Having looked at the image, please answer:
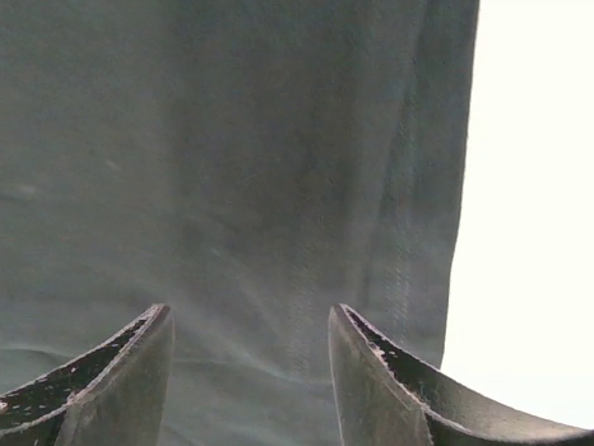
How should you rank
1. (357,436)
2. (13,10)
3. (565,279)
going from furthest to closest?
(565,279) → (13,10) → (357,436)

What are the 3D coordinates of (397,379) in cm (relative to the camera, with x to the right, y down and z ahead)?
(1.8, 2.8, 9.1)

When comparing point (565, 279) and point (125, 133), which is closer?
point (125, 133)

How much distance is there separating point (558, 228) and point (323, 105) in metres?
0.089

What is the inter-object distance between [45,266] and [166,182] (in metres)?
0.061

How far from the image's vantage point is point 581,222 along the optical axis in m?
0.169

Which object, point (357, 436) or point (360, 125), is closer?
point (357, 436)

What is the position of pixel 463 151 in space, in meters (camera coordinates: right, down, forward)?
(0.050, -0.022, 0.156)

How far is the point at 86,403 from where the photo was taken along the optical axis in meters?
0.074

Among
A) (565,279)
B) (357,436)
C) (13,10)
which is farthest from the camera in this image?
(565,279)

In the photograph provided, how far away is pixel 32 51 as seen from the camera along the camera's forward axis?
0.461ft

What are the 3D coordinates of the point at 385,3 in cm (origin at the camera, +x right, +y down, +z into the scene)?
(2.3, -5.8, 13.5)

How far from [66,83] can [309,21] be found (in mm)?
73

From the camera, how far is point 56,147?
155 millimetres

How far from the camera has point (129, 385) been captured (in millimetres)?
94

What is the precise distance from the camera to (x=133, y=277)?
180 millimetres

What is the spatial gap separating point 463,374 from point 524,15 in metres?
0.134

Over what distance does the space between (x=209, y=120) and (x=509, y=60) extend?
0.086 m

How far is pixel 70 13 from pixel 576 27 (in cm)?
13.7

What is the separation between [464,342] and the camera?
195 mm

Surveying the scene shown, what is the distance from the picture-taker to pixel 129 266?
0.178 m

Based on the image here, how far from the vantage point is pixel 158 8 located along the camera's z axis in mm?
135

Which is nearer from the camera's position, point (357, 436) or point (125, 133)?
point (357, 436)
